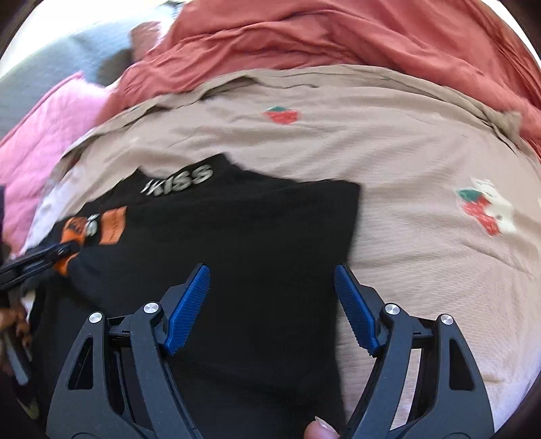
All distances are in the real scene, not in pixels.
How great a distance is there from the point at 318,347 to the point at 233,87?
1.465 ft

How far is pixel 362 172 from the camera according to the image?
198 mm

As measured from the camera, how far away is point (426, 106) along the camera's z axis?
0.839 ft

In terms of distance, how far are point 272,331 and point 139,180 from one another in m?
0.25

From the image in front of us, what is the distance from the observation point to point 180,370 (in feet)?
0.35

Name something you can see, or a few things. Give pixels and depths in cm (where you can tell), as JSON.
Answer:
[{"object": "crumpled salmon duvet", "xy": [338, 34]}, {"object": "beige sheet", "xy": [405, 168], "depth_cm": 18.9}]

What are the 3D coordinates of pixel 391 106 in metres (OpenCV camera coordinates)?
(0.199, -0.180, 0.266)

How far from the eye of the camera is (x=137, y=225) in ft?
0.63

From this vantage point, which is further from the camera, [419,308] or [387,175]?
[387,175]

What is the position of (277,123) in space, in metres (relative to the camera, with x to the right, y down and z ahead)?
(0.010, -0.124, 0.263)

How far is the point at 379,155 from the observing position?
207 millimetres

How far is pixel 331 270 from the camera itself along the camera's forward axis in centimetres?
13.6

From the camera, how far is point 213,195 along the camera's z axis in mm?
199

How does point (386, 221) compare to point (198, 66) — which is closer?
point (386, 221)

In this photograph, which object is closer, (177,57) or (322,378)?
(322,378)

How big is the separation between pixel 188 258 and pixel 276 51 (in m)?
0.48

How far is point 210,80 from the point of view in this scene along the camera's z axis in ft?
1.22

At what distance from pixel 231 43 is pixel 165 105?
0.686 feet
